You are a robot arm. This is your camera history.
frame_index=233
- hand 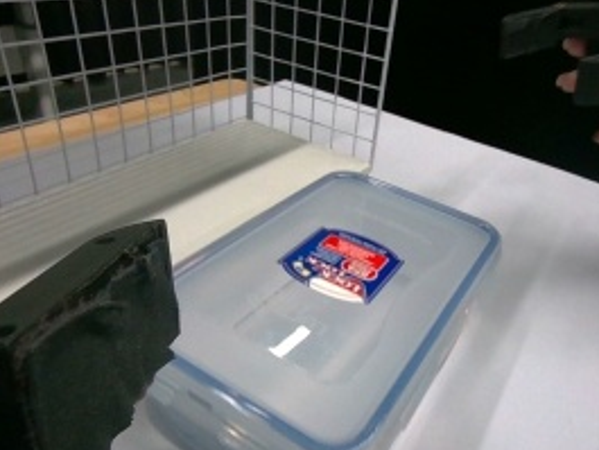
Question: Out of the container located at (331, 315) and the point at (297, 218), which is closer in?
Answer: container located at (331, 315)

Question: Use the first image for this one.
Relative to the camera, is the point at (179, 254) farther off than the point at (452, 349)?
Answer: Yes

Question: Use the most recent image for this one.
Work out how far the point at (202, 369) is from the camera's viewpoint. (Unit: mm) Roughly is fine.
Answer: 192

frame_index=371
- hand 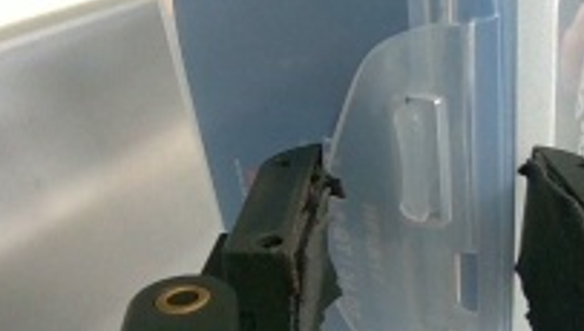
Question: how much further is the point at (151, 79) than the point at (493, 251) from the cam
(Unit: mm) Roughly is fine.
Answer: 136

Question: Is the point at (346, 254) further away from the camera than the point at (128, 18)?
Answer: No

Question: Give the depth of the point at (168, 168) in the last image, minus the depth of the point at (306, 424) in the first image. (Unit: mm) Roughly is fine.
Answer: 45

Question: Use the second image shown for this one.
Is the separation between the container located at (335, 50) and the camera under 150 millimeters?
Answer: Yes

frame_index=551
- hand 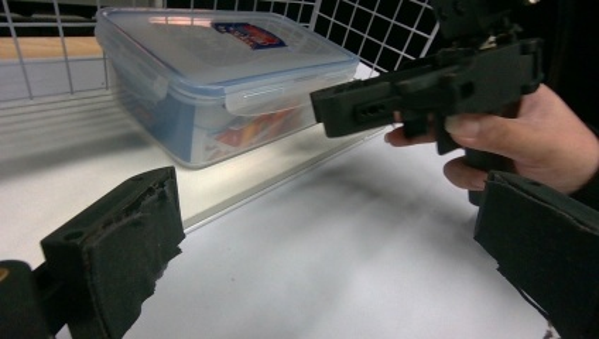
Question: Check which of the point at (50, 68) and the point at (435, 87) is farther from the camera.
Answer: point at (50, 68)

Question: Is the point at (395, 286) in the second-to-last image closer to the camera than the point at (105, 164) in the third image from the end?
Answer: Yes

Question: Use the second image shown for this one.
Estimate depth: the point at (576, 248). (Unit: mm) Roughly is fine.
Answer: 79

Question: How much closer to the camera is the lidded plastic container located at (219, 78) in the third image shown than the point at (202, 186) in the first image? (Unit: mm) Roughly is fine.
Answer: 227

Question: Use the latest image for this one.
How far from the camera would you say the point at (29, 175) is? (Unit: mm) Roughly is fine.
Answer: 178

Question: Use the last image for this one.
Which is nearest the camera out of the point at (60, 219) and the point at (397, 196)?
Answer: point at (60, 219)

